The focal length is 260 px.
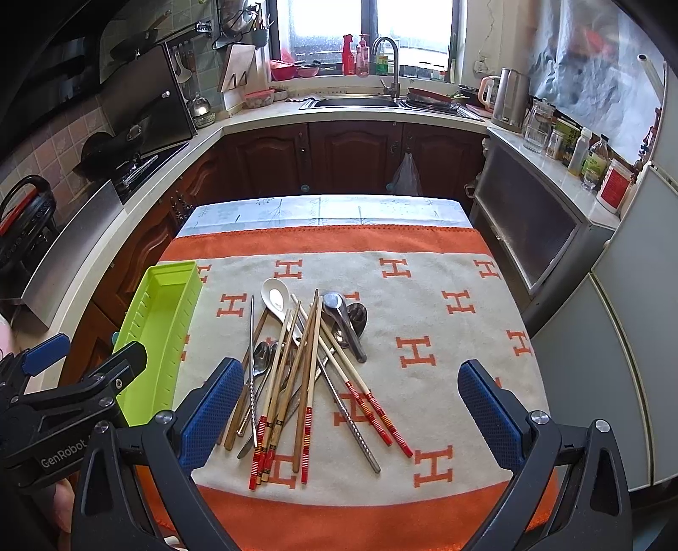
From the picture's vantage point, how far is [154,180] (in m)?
0.51

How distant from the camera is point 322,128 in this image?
2.777ft

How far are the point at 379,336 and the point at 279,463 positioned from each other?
0.681 ft

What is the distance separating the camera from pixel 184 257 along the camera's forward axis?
0.45 metres

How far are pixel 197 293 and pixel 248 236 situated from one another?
0.520ft

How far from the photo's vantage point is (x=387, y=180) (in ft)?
3.38

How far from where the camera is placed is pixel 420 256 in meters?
0.44

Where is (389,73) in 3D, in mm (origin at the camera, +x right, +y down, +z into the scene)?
(210, -1205, 1046)

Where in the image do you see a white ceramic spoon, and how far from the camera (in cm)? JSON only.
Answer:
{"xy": [276, 297], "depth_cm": 38.2}

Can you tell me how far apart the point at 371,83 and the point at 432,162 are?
64.1 centimetres

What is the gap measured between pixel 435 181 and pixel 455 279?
79.6cm

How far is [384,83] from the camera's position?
104.3cm

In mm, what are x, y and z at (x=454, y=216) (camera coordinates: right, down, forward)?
(231, -168, 532)

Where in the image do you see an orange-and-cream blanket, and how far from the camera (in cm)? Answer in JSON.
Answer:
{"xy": [445, 305], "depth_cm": 37.4}

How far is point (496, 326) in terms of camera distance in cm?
34.8

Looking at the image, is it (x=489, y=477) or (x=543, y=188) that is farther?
(x=543, y=188)

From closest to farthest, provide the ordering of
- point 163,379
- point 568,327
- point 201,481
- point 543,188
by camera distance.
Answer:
point 201,481
point 163,379
point 568,327
point 543,188

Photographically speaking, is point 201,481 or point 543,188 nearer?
point 201,481

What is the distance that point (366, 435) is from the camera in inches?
10.31
